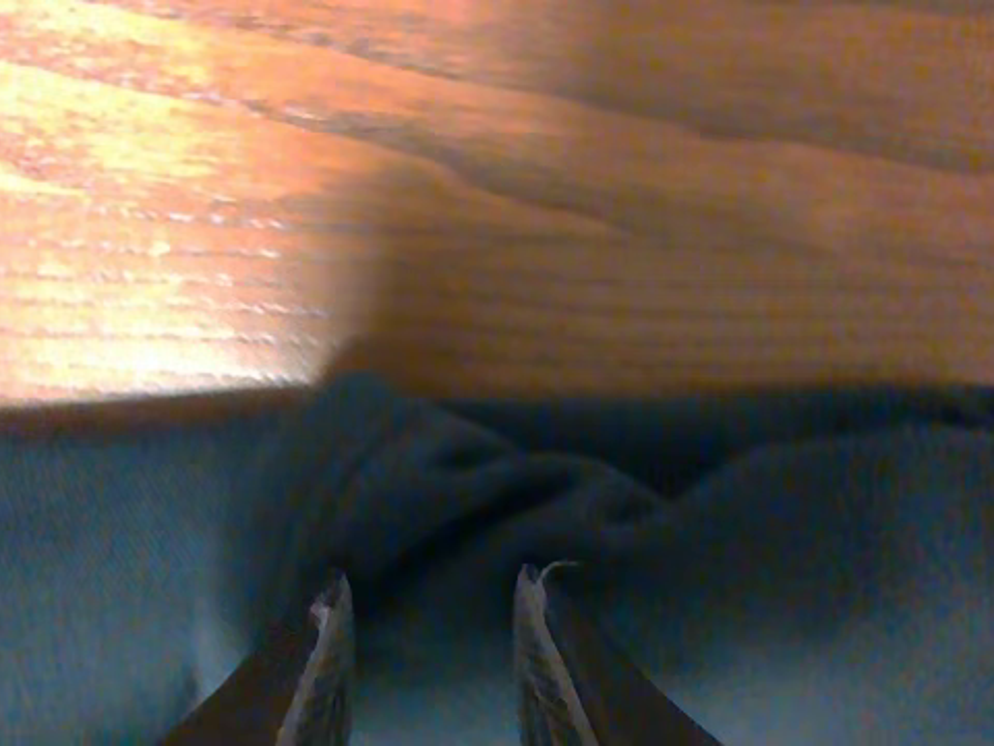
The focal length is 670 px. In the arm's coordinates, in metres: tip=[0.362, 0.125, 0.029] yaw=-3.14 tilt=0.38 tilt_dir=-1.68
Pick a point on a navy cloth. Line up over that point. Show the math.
Navy cloth: at (829, 539)
Where the gripper would land: (420, 541)
Offset right in the image ~ 0.083 m
Offset up in the image ~ 0.000 m
Image right, in the arm's axes = (cos(yaw), sin(yaw)) = (cos(-3.14), sin(-3.14)) = (-1.000, -0.002)
Image up, in the arm's axes = (-sin(yaw), cos(yaw)) = (0.002, -1.000)
Move = offset right * image right + offset up * image up = 0.083 * (-1.000, -0.002) + 0.000 * (0.002, -1.000) = (-0.083, 0.000) m
Goal = tip + move = (0.362, 0.125) + (-0.083, 0.000) = (0.279, 0.125) m
Distance to move = sqrt((-0.083)**2 + 0.000**2) = 0.083 m
Lined up before the move (within 0.02 m)? 0.083 >= 0.02, so no
